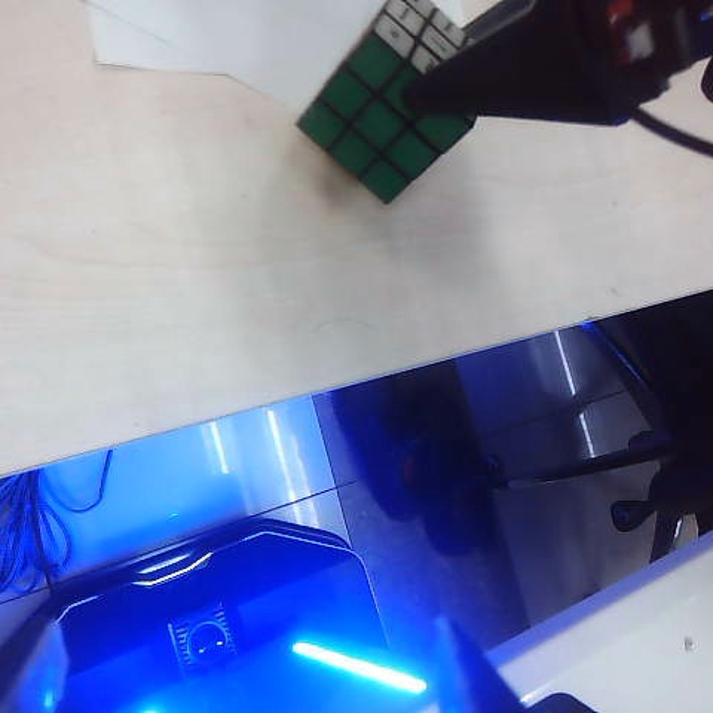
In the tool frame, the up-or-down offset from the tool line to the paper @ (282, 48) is 0.051 meters up.
